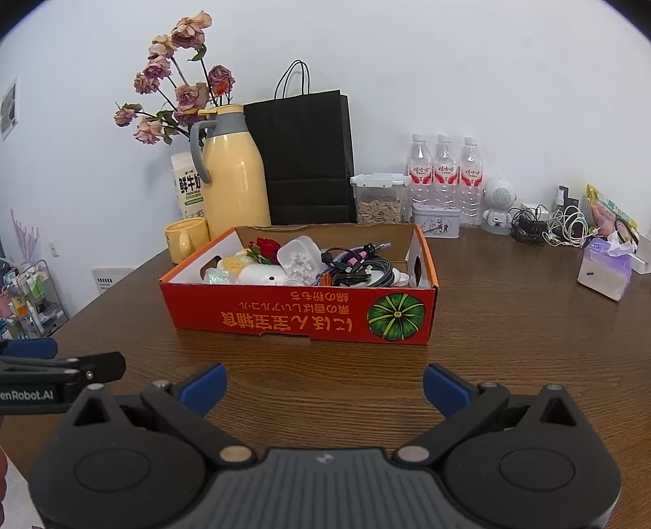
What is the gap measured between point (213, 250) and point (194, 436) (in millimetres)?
449

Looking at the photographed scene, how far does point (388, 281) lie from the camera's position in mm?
340

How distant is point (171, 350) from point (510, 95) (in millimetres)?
891

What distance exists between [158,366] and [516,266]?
0.596 m

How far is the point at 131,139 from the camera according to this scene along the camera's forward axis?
0.808 meters

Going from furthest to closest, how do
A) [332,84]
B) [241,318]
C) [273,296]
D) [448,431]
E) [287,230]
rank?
1. [332,84]
2. [287,230]
3. [241,318]
4. [273,296]
5. [448,431]

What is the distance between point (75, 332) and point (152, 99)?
2.608ft

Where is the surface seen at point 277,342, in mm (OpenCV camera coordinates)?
(-56, 55, 345)

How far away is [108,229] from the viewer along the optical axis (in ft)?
3.337

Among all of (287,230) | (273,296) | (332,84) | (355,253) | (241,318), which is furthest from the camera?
(332,84)

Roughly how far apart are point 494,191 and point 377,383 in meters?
0.589

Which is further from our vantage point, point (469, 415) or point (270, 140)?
point (270, 140)

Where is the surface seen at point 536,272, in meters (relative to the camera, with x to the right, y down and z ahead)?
(0.388, -0.040, 0.460)

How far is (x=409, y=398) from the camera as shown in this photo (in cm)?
25.7

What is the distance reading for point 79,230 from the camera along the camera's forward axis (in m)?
1.068

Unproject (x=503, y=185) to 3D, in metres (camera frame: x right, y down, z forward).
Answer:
(0.426, -0.261, 0.603)

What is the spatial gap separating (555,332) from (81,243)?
170.9 cm

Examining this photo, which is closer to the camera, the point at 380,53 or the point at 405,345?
the point at 405,345

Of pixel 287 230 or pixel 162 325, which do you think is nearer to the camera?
pixel 162 325

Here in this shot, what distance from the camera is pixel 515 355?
11.29 inches

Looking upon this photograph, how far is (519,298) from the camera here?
0.389 metres

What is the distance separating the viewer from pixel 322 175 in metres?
0.647

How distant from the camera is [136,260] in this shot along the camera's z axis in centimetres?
105.3
